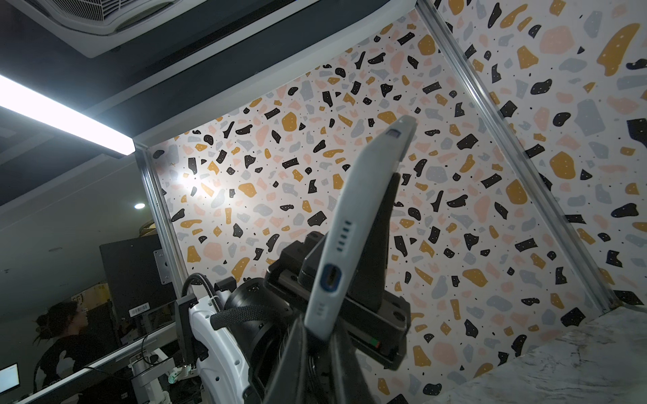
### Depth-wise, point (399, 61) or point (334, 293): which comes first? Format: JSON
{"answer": "point (334, 293)"}

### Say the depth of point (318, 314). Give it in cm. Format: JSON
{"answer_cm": 7.7}

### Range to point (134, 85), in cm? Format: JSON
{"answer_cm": 171.3}

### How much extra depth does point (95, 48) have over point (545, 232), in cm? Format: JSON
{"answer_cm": 83.0}

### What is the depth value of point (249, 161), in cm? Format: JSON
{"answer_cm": 75.1}

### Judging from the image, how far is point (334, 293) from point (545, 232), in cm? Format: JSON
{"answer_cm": 82.6}

